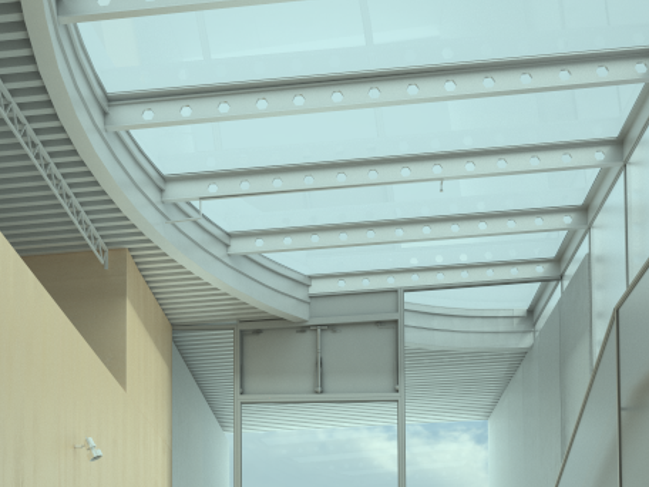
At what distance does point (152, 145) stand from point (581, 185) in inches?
176

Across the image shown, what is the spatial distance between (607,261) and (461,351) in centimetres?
283

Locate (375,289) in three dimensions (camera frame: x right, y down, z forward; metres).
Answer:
(0.61, 0.56, 15.21)

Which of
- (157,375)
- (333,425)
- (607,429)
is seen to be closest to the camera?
(607,429)

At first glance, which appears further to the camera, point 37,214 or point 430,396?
point 430,396

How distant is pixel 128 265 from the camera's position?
12380 millimetres

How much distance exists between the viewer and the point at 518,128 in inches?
458

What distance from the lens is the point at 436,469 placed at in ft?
47.4

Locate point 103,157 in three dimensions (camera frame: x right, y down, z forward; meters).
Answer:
(-1.76, -0.64, 10.24)

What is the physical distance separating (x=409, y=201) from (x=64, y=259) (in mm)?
3548

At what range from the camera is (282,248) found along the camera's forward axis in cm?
1360

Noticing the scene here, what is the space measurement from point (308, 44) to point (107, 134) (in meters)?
1.80

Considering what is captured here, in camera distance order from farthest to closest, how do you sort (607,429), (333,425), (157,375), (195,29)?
(333,425) → (157,375) → (195,29) → (607,429)

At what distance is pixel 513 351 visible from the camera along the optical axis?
14.9 m

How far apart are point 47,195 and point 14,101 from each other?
1895mm

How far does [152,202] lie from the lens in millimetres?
11726

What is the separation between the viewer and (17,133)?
30.4 feet

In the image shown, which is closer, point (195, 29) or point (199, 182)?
point (195, 29)

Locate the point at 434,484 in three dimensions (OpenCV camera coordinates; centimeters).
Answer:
(133, 280, 1440)

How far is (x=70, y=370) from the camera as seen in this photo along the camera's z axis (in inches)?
375

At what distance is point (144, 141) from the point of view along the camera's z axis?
1126cm

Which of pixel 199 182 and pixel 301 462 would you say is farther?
pixel 301 462

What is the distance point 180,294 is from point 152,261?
3.62 ft
